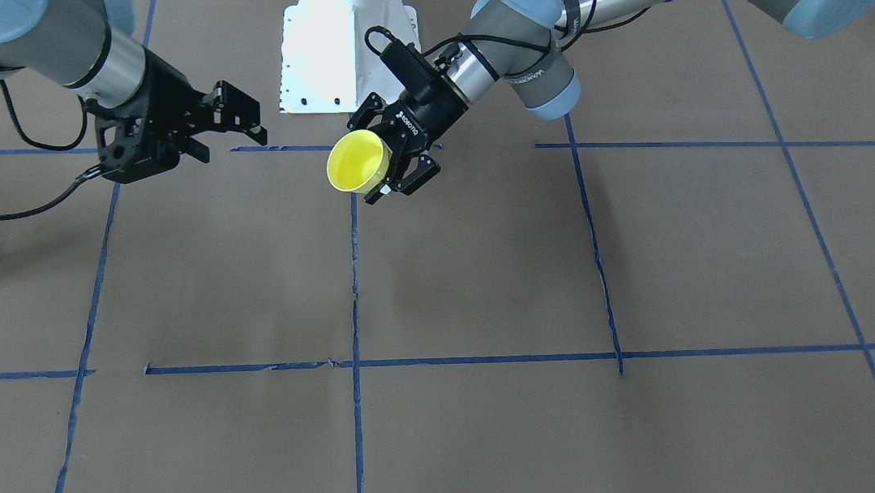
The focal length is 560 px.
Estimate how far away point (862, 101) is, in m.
1.11
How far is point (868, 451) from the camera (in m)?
0.81
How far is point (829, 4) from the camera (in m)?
0.71
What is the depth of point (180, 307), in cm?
85.7
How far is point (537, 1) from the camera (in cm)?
63.8
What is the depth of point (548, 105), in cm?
75.0
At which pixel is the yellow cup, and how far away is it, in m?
(354, 153), 0.763 m
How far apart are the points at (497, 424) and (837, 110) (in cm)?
93.6
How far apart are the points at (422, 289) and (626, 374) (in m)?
0.33
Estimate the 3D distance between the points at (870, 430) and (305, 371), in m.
0.84
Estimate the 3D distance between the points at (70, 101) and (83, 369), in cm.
51.6
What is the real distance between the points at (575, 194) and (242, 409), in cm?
65.5
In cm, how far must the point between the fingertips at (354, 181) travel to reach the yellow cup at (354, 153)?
4.0
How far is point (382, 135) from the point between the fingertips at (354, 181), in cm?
7.1
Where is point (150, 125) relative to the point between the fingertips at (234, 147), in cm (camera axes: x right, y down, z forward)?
-5.1, 1.2, -12.9
